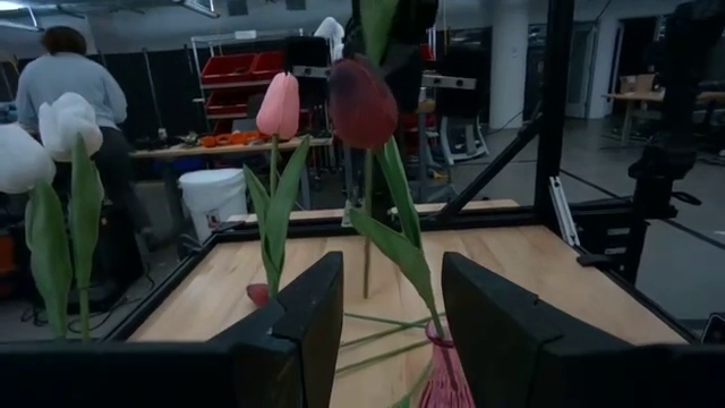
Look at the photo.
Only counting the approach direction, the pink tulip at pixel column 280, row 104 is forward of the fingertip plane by 0.163 m.
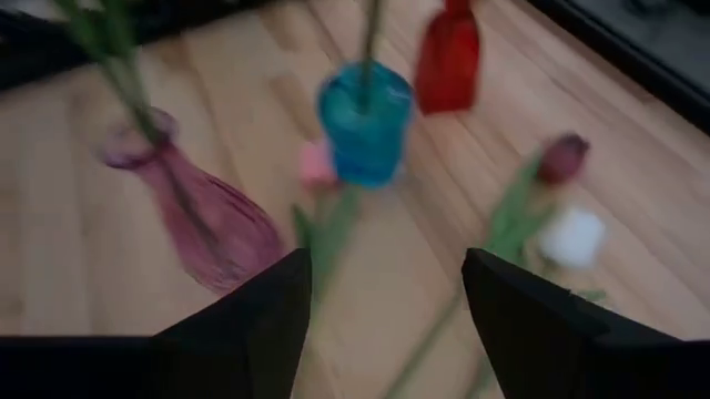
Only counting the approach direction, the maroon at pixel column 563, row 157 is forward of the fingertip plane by 0.175 m.
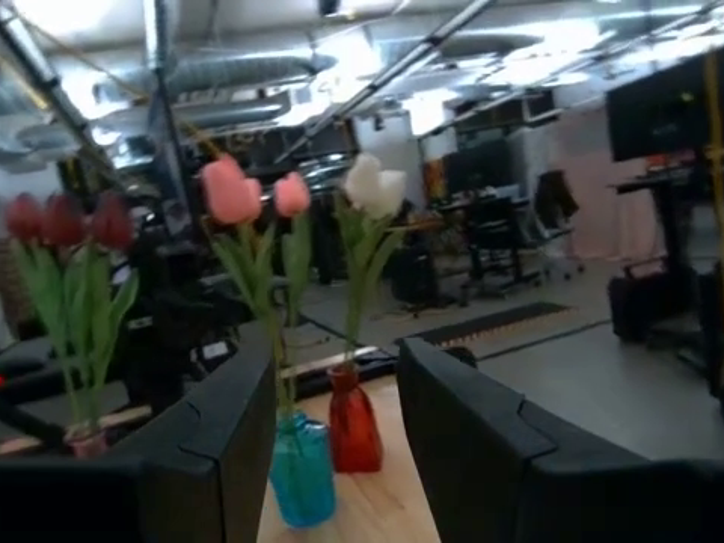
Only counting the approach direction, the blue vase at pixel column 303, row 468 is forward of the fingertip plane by 0.255 m.
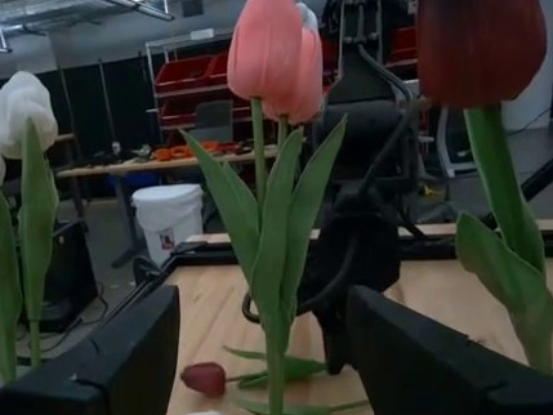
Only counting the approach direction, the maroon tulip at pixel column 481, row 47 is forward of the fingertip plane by 0.020 m.
